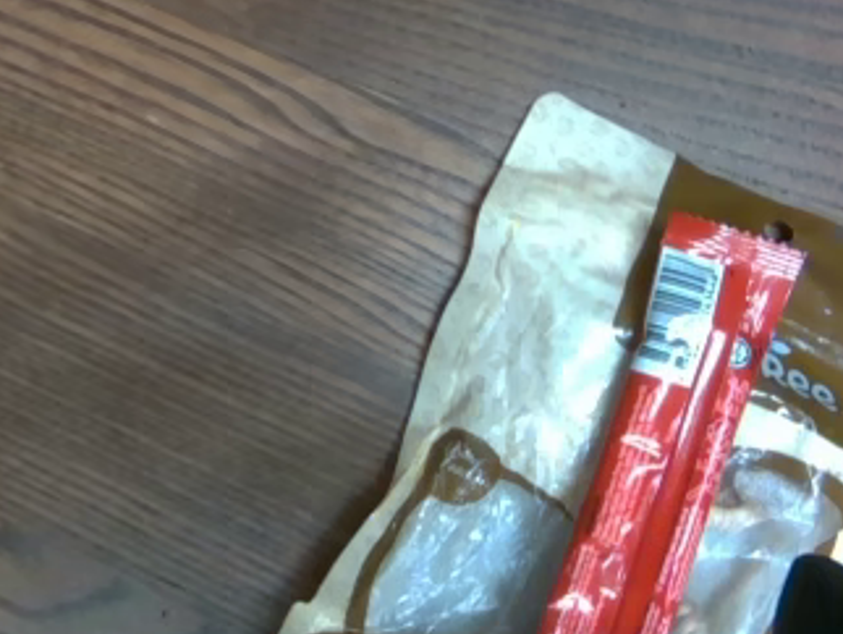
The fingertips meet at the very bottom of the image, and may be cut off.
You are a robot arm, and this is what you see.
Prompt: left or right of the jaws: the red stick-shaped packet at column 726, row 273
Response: right

